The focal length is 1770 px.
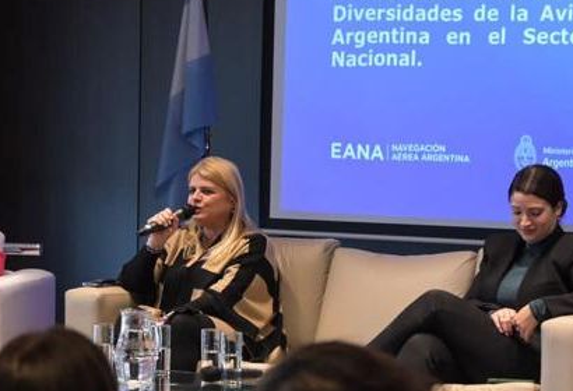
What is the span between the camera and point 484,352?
5497 mm

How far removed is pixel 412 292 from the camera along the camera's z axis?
602 cm

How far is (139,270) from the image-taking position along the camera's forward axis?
616cm

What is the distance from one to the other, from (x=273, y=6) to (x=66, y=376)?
5.22 meters

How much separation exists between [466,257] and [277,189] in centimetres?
140

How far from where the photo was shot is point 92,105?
839 centimetres

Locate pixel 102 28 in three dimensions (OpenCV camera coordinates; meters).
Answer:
(-0.86, -0.78, 8.36)

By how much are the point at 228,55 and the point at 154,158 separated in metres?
0.62

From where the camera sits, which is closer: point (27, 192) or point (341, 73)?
point (341, 73)

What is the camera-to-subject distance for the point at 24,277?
20.8 feet

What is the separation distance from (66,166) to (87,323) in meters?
2.49

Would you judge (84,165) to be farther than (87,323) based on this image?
Yes

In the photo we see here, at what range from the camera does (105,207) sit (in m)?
8.35

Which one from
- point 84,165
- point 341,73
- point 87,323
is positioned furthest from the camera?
point 84,165

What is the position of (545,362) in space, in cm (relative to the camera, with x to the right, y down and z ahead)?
(78, 50, 527)

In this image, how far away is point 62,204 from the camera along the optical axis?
8.45m

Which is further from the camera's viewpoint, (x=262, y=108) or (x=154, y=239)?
(x=262, y=108)

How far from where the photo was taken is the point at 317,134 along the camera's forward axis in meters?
7.16

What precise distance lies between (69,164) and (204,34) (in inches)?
46.4

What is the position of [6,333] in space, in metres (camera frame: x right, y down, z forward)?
(-0.97, 0.48, 6.14)

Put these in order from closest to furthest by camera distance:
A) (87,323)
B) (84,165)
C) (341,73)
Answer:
(87,323) < (341,73) < (84,165)

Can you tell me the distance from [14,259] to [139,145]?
0.94 metres

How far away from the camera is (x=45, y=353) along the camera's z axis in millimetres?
2086
